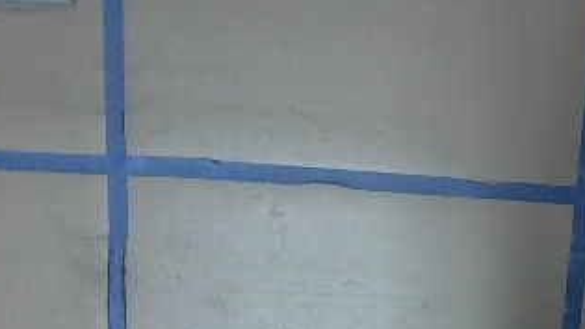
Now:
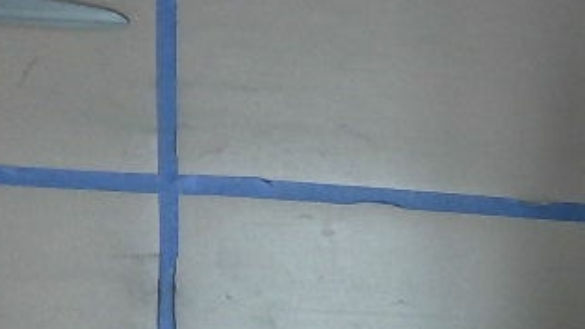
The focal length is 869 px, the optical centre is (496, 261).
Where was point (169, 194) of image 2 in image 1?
[118, 175]
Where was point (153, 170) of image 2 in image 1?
[101, 151]
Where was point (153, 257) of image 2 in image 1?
[102, 239]
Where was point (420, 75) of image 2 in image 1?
[367, 55]
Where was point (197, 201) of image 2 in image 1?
[146, 183]
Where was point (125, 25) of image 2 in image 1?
[71, 6]
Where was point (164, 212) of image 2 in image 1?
[113, 194]
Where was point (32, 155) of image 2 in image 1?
out of view
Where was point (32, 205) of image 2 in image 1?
out of view
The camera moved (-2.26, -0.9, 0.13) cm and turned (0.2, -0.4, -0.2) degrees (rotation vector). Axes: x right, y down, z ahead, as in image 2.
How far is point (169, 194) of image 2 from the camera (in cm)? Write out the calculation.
Match in image 1: (118, 175)
Lens distortion: small
Without the rotation = (118, 175) rotated by (-0.2, 0.4, 0.2) degrees = (126, 177)
Shift in x = 126 - 169 = -43 px
Pixels from centre = 126 - 496 = -370 px
Depth = (focal length · move right - pixels from centre · move ahead) / shift = (869 · (-2.26) - (-370) · 0.13) / (-43) = (-1963.94 - (-48.1)) / (-43) = -1915.84 / (-43) = 44.6 cm
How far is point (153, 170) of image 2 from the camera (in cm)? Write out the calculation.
Match in image 1: (101, 151)
Lens distortion: small
Without the rotation = (101, 151) rotated by (-0.2, 0.4, 0.2) degrees = (109, 153)
Shift in x = 109 - 153 = -44 px
Pixels from centre = 109 - 496 = -387 px
Depth = (focal length · move right - pixels from centre · move ahead) / shift = (869 · (-2.26) - (-387) · 0.13) / (-44) = (-1963.94 - (-50.31)) / (-44) = -1913.63 / (-44) = 43.5 cm
